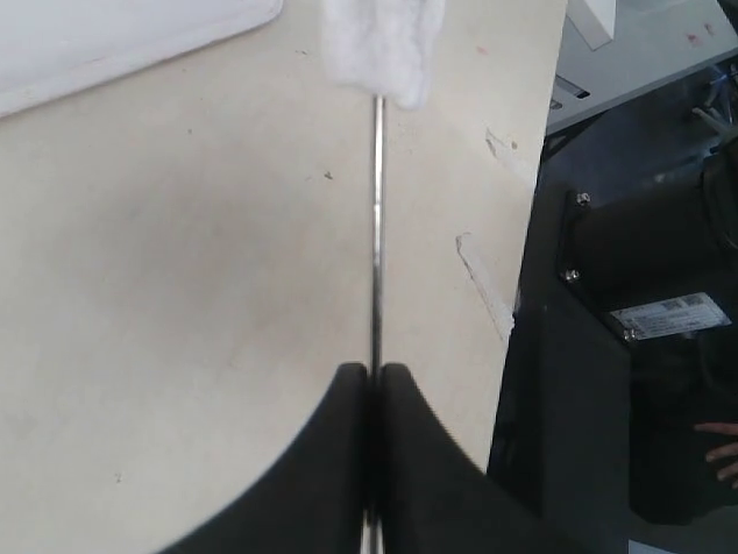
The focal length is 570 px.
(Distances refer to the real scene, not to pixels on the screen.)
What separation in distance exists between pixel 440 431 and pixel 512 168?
0.35 m

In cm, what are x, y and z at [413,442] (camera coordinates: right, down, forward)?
(0.7, 2.4, 8.6)

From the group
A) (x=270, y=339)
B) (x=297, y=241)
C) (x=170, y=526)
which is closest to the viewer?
(x=170, y=526)

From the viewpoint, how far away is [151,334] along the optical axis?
0.21 m

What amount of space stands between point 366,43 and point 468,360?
0.24m

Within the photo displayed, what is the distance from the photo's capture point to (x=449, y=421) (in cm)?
29.4

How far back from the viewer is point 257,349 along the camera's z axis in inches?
9.20

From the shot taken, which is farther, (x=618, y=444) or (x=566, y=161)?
(x=566, y=161)

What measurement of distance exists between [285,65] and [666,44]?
1.41m

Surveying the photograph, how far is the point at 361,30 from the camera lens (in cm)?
9.8

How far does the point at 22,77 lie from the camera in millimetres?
202

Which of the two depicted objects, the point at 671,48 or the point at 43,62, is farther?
the point at 671,48

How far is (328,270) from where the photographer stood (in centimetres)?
27.0

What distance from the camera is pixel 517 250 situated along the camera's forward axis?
1.255ft

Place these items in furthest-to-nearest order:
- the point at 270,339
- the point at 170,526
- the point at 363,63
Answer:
the point at 270,339, the point at 170,526, the point at 363,63

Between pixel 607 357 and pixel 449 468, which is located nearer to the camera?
pixel 449 468

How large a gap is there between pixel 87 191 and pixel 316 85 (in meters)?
0.14

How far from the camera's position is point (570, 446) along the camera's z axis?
35.1 cm

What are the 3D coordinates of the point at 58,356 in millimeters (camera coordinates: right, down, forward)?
(-99, 25, 187)

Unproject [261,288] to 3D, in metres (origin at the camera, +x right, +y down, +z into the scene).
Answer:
(-0.046, 0.005, 0.243)

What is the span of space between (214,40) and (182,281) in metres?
0.12

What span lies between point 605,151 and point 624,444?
2418mm

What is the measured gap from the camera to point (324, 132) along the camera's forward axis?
11.64 inches
